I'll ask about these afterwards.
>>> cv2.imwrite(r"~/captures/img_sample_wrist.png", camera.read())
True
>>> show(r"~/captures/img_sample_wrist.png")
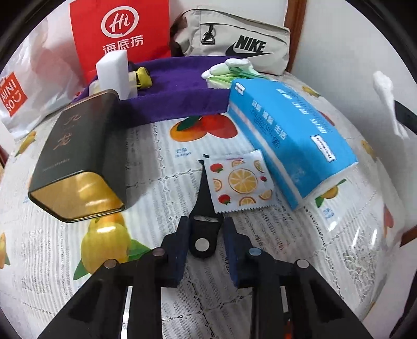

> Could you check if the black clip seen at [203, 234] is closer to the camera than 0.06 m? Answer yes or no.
no
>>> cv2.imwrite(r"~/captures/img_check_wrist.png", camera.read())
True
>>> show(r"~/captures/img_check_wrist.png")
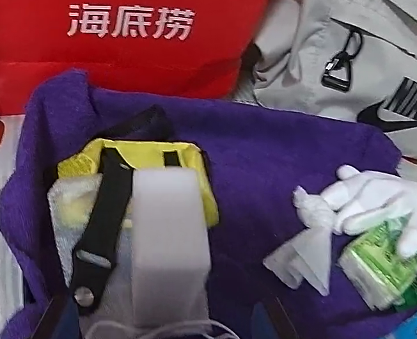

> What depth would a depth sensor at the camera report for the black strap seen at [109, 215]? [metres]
0.226 m
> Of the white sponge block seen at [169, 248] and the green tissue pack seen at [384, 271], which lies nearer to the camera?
the white sponge block
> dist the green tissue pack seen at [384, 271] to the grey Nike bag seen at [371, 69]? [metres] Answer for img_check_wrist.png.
0.202 m
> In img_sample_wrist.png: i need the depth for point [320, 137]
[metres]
0.111 m
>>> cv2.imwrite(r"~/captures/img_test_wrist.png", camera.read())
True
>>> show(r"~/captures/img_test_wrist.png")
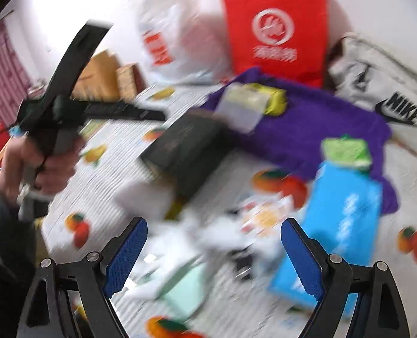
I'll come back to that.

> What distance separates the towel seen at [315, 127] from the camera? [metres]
0.291 m
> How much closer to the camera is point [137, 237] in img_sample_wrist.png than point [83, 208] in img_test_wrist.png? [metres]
0.162 m
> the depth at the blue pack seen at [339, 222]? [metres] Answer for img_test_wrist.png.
0.135 m
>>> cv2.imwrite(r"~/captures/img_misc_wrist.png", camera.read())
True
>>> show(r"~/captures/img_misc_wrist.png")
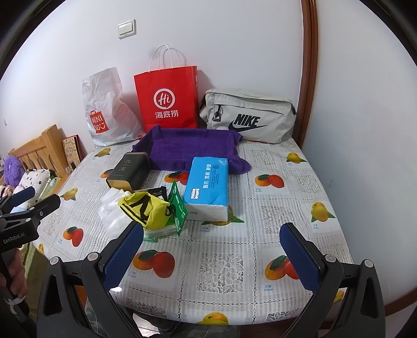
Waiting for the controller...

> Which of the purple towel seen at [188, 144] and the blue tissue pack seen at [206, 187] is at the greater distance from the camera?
the purple towel
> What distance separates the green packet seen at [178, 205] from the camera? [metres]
0.300 m
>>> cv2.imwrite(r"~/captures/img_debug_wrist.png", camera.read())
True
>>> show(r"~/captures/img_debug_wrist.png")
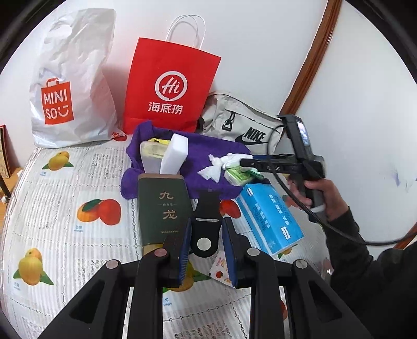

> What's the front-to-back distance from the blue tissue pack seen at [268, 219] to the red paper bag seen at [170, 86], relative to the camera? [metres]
0.074 m
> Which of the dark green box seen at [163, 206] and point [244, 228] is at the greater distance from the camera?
point [244, 228]
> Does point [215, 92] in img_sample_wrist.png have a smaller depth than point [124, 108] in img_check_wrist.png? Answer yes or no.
yes
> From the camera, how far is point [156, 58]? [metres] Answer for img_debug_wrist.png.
0.285 m
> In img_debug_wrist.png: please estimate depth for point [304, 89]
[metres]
0.590 m
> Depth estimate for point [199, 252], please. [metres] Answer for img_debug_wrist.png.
0.112 m
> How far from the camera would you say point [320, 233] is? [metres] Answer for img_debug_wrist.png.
0.389 m
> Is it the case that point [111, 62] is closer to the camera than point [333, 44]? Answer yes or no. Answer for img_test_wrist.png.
no
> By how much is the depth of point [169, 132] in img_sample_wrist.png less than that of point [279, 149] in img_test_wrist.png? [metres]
0.051 m
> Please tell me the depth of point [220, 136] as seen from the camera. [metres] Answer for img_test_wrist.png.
0.251 m
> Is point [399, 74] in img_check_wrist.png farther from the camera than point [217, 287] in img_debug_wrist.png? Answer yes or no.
yes
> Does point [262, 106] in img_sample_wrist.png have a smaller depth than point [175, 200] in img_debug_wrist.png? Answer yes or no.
yes
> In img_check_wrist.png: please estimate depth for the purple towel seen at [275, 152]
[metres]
0.361 m
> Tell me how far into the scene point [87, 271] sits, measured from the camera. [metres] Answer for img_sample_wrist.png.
0.092 m
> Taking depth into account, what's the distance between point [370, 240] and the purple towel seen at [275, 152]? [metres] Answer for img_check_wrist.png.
0.122 m
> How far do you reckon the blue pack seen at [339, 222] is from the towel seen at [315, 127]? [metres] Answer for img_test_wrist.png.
0.213 m
